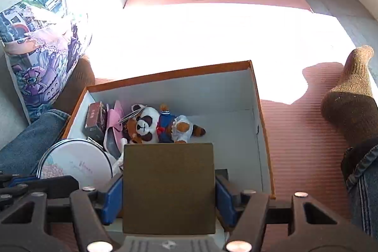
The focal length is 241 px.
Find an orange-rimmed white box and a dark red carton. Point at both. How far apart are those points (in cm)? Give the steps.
Orange-rimmed white box: pixel (264, 132), depth ≈ 26.8 cm
Dark red carton: pixel (95, 118), depth ≈ 40.1 cm
Difference across the image ≈ 24.1 cm
Depth difference = 40.1 - 26.8 = 13.3 cm
Straight-line distance = sqrt(difference across the image^2 + depth difference^2) = sqrt(24.1^2 + 13.3^2) = 27.5 cm
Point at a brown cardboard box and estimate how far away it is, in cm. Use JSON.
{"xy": [169, 185], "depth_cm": 12.1}
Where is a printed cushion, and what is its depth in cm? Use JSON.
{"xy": [41, 37], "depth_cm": 38.5}
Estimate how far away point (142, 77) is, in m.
0.39
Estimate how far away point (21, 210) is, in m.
0.07
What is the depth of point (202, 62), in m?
0.55
